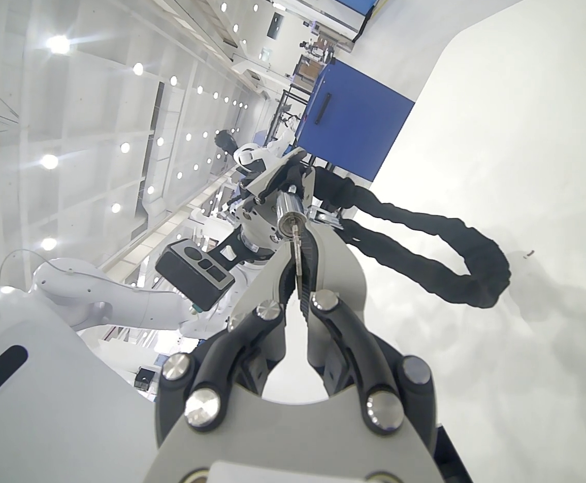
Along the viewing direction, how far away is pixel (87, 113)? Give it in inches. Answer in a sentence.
The estimated depth of pixel (87, 113) from the camera is 139.7 in.
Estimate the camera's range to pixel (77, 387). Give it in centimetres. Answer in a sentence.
Pixel (77, 387) sits 30.4 cm from the camera.
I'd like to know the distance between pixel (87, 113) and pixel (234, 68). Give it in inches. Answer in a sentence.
Measured point to point, pixel (87, 113) and pixel (234, 68) are 160.4 in apart.
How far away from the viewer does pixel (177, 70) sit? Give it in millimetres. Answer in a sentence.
The camera sees pixel (177, 70) at a depth of 5072 mm.
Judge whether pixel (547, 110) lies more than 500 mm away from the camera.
no
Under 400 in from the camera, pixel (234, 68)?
yes
